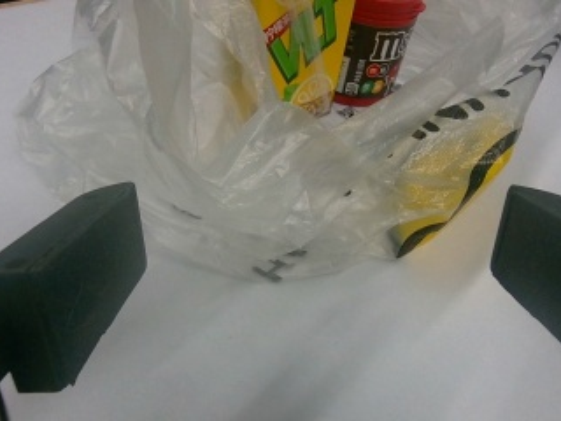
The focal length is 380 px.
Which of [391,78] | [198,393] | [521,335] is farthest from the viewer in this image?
[391,78]

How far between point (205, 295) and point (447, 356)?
0.107 meters

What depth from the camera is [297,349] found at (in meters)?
0.155

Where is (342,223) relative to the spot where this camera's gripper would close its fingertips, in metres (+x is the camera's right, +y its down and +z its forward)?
(0.013, 0.004, 0.051)

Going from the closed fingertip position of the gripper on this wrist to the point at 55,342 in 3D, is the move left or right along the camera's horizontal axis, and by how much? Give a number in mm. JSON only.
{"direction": "left", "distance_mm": 50}

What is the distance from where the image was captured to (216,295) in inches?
6.65

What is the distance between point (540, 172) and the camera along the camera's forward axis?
0.247 meters

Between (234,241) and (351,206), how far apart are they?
5.4cm

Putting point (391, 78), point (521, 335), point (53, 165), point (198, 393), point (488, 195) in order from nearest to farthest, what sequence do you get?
point (198, 393)
point (521, 335)
point (53, 165)
point (488, 195)
point (391, 78)

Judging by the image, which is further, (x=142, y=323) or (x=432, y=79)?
(x=432, y=79)

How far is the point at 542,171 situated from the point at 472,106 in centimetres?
10.8

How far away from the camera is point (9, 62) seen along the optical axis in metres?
0.279

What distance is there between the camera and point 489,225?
21.1 centimetres

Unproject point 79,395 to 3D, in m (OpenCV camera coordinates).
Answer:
(-0.072, 0.066, 0.137)

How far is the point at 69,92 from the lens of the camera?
211 mm

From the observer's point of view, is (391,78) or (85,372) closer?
(85,372)

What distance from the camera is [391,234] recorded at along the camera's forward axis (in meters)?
0.179

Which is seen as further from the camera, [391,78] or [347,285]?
[391,78]

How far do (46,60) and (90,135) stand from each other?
13.4 cm

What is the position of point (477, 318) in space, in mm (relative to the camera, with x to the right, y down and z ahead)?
(91, 50, 171)

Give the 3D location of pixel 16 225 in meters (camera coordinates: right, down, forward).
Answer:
(-0.126, 0.007, 0.185)

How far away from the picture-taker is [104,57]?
7.07 inches

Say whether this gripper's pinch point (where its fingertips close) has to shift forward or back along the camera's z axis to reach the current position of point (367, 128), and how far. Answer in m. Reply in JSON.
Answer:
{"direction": "forward", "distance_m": 0.054}

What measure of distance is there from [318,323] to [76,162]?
5.54 inches

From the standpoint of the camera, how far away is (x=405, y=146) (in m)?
0.171

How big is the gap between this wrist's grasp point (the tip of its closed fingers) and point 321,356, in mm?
71

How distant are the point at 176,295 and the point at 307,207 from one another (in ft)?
0.228
